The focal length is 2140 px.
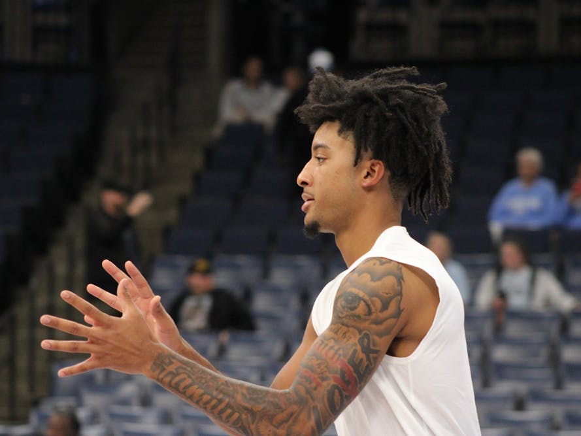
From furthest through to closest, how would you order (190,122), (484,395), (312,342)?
(190,122), (484,395), (312,342)

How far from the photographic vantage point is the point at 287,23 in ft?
96.2

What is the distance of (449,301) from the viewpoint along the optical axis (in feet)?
15.4

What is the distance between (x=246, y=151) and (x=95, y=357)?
1742 cm

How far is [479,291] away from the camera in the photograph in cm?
1654

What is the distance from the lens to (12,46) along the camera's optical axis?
92.3 ft

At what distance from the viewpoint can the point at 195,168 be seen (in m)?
24.6

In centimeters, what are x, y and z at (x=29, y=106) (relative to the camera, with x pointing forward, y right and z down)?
(2363, -288, -124)

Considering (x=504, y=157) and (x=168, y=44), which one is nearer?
(x=504, y=157)

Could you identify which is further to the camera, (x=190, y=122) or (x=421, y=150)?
(x=190, y=122)

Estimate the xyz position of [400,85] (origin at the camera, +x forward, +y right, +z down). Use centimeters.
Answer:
(499, 26, -31)

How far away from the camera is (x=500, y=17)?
92.9 feet

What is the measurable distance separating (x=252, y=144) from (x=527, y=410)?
9.22 metres

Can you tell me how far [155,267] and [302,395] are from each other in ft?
46.0

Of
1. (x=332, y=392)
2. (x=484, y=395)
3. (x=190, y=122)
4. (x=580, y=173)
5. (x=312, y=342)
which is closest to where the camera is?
(x=332, y=392)

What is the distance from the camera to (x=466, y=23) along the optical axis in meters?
28.6

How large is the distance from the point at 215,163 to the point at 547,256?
17.1ft

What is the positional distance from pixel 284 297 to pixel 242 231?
1924 mm

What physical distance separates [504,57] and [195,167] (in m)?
4.08

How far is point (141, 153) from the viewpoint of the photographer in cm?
2514

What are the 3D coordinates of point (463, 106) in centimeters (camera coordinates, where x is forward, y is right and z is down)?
(2250, 182, -118)

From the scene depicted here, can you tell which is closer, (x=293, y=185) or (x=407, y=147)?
(x=407, y=147)

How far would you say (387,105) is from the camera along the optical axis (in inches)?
194
